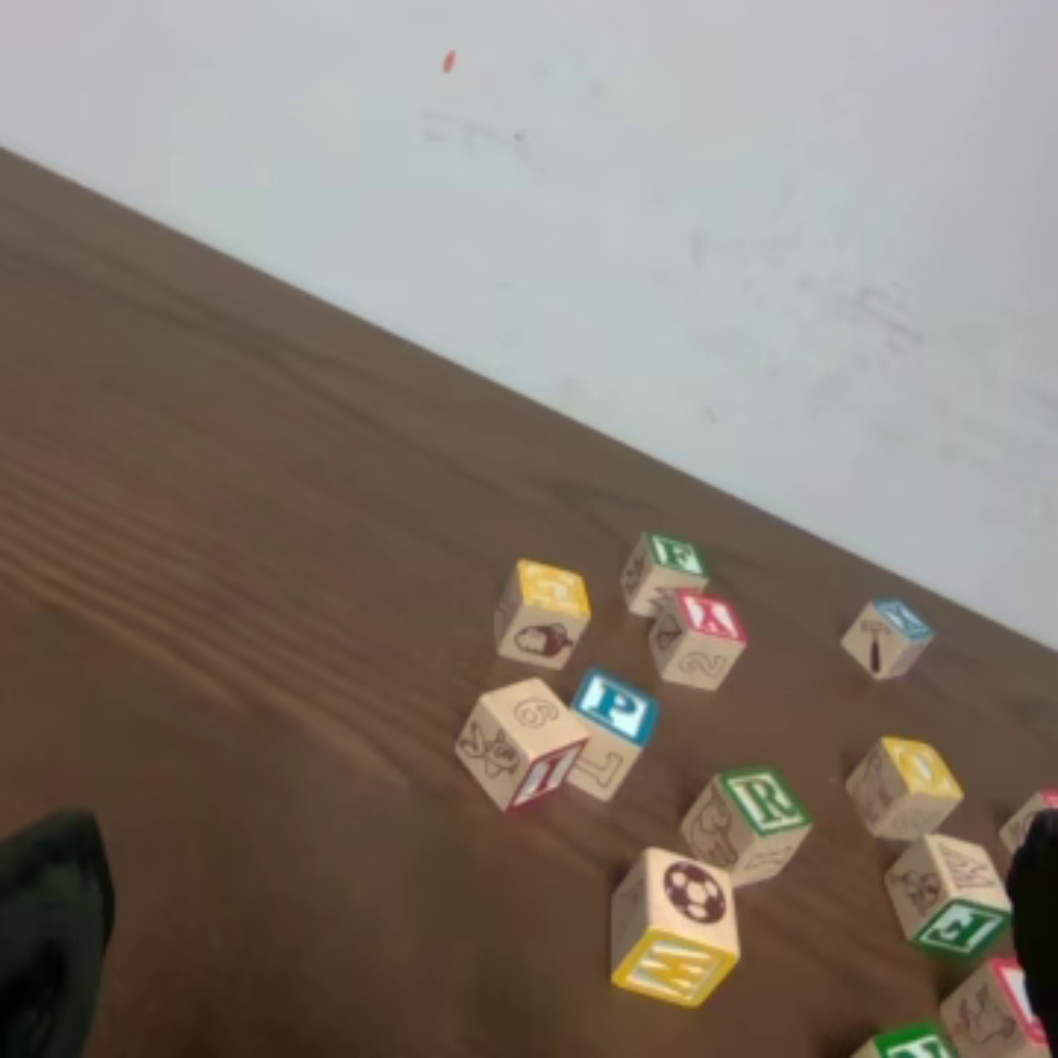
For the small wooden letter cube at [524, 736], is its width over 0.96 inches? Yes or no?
yes
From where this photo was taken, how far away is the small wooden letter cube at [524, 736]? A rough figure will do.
About 13 inches.
